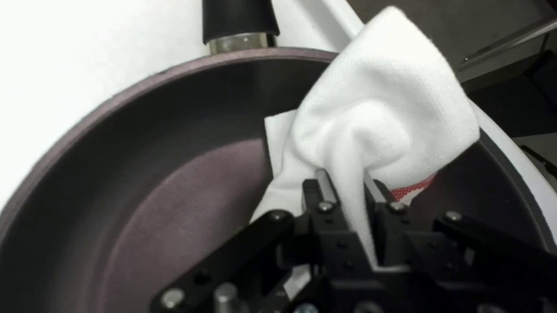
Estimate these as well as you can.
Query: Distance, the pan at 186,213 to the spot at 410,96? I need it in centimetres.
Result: 15.1 cm
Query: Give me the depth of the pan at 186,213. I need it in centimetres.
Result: 21.3 cm
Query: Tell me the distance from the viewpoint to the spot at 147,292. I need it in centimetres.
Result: 20.6 cm
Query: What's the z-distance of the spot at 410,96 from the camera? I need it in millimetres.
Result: 148 mm
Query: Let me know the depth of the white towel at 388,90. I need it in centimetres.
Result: 15.1 cm
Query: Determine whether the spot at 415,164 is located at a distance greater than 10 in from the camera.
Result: no
